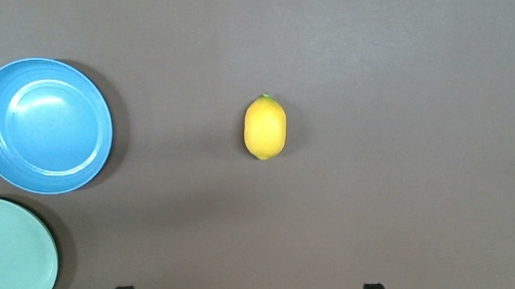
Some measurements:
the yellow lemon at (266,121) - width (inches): 2.3
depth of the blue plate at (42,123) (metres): 0.570
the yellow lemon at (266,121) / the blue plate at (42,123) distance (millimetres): 338
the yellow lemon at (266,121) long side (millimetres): 92
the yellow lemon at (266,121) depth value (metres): 0.525
